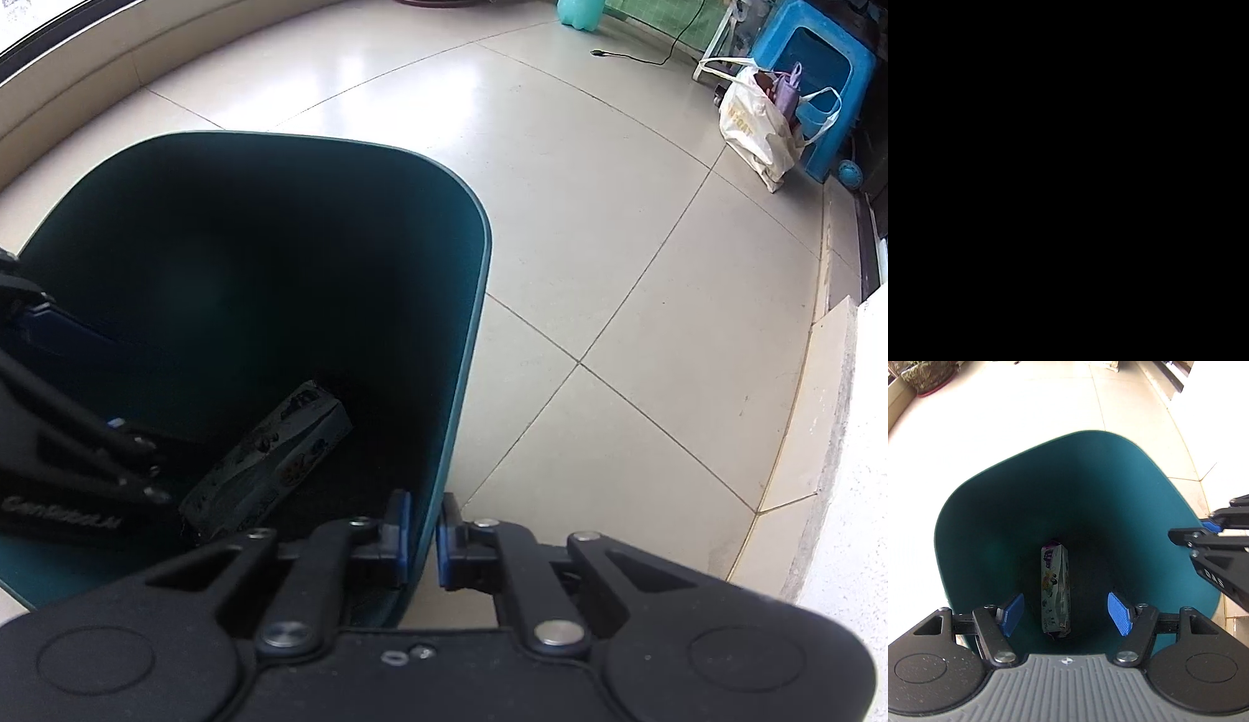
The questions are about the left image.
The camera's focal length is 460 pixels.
The vector from pixel [85, 346] to the white shopping bag at pixel [752, 127] has a length of 39 inches.
Out of the white shopping bag at pixel [752, 127] and pixel [121, 156], the one further from the camera is the white shopping bag at pixel [752, 127].
Compared with pixel [248, 441], pixel [643, 187] is farther from the lens by 12 inches.
